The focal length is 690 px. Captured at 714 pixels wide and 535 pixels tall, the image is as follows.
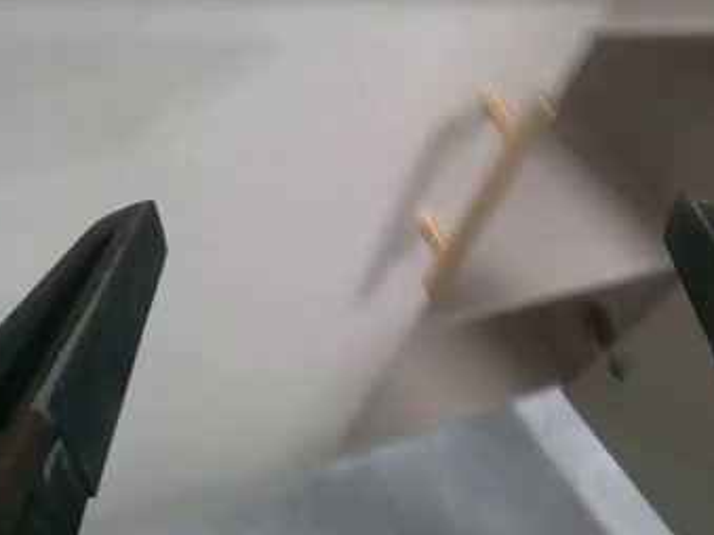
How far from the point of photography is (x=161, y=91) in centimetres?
21.8

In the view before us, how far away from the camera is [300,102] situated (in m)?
0.25

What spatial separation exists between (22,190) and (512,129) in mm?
203

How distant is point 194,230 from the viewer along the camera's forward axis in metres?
0.30

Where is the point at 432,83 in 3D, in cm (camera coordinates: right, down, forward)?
(3.1, -7.5, 27.6)

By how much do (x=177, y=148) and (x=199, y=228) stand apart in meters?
0.06

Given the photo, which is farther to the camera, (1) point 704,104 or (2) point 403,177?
(1) point 704,104

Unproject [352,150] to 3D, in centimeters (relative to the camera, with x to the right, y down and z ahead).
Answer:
(-0.2, -5.0, 29.4)

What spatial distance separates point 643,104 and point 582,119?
0.06 meters

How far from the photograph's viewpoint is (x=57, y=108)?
20.5cm

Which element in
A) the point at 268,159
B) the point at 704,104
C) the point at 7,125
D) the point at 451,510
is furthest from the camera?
the point at 451,510

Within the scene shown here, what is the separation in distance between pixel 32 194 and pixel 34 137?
0.03 meters

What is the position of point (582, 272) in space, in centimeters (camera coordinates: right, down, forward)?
(20.9, 0.4, 63.4)

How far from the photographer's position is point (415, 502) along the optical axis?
896mm

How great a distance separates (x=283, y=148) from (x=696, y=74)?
0.52 meters

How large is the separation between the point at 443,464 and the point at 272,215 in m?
0.69

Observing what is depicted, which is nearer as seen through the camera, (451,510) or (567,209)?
(567,209)

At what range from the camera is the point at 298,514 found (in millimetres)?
835

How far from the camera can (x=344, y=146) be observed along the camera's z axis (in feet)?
0.94

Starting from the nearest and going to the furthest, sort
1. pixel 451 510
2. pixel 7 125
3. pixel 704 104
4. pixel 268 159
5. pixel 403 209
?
pixel 7 125, pixel 268 159, pixel 403 209, pixel 704 104, pixel 451 510

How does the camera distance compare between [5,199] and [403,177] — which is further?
[403,177]

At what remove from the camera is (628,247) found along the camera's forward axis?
66.0cm

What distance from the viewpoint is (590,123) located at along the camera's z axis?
69.9 cm
